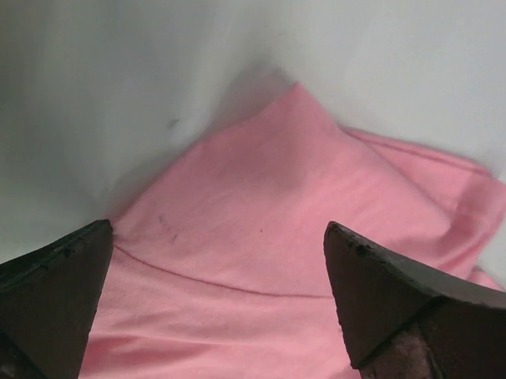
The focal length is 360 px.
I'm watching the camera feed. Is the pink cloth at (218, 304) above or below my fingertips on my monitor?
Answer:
below
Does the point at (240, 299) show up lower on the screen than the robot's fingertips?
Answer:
yes
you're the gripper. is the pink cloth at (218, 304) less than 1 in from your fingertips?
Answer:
no
